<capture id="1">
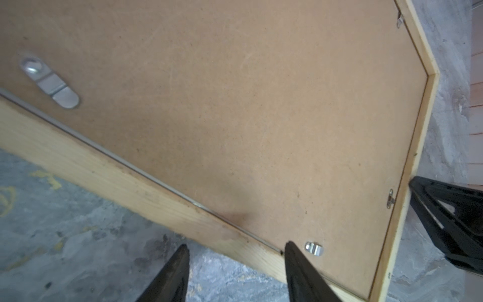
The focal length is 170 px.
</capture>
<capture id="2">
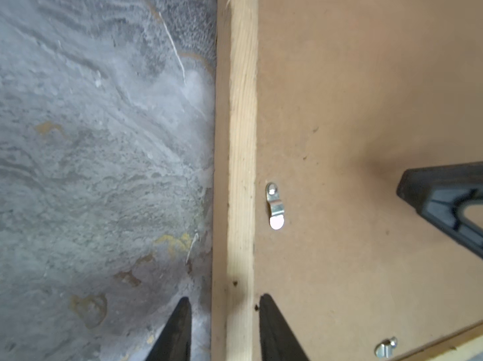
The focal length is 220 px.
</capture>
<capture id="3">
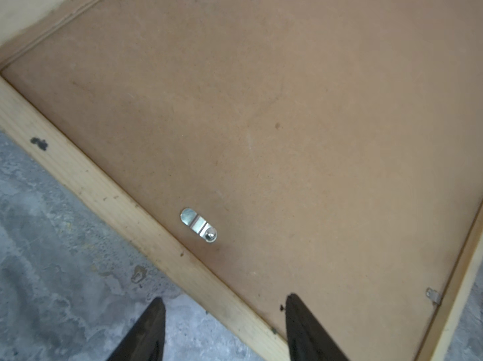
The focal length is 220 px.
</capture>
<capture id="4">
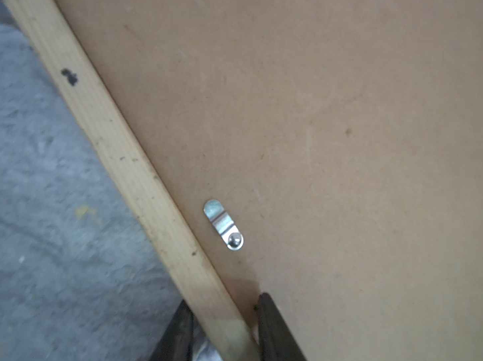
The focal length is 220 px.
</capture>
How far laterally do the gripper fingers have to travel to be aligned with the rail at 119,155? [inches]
Measured sideways from the fingers, the position of the rail at 119,155 is 1.5 in left.

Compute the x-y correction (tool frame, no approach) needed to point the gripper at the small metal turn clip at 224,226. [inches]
In the wrist camera view, aligning the jaws with the small metal turn clip at 224,226 takes a move of 0.0 in right and 1.0 in up.

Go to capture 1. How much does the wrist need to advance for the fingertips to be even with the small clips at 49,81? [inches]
Counting only the direction the gripper points, the small clips at 49,81 are ahead of the jaw tips by 0.9 in.

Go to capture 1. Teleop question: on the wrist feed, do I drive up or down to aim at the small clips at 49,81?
To line up on the small clips at 49,81, the camera view shows the gripper should go up.

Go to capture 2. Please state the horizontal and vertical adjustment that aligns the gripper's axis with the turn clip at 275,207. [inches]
The planar move that aligns the end effector with the turn clip at 275,207 is 1.1 in right and 0.9 in up.

